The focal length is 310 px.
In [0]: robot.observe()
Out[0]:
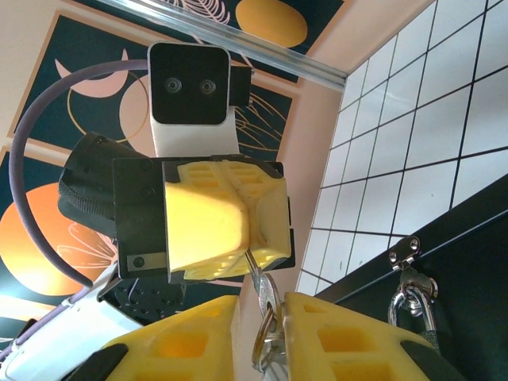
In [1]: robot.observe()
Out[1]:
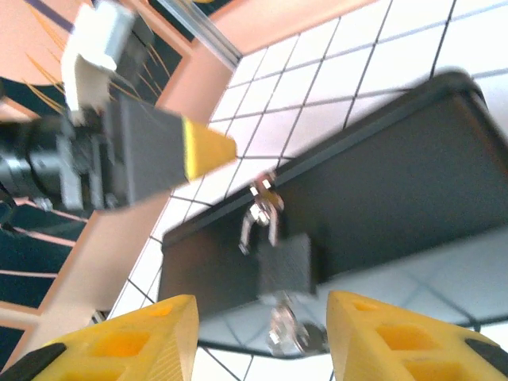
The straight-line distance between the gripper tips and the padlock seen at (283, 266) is 61 mm.
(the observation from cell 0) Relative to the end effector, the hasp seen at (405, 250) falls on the right.
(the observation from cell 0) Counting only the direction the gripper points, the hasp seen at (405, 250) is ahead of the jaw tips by 60 mm.
